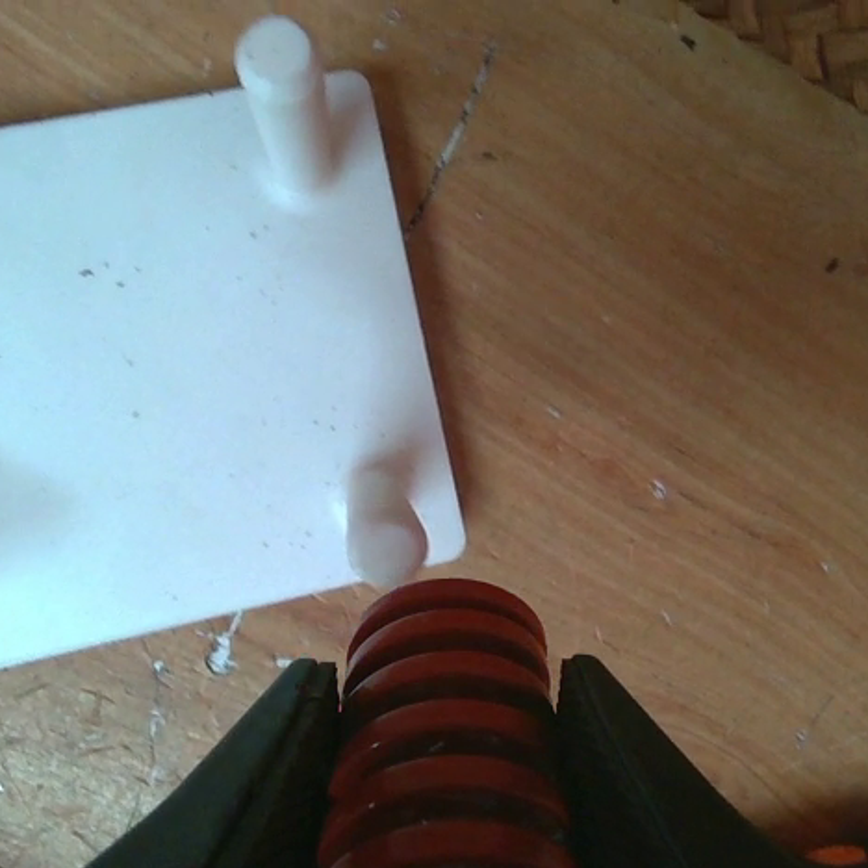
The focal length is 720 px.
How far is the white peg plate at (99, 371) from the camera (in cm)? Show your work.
Physical size ≈ 11.9 cm
Edges: (53, 121), (164, 627)
Size in pixels = √((164 - 53)² + (627 - 121)²) = 518 px
Distance from the camera = focal length × physical size / size in pixels = 720 × 11.9 / 518 = 16.5 cm
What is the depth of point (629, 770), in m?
0.06
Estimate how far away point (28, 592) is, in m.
0.17
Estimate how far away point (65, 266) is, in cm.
16.3
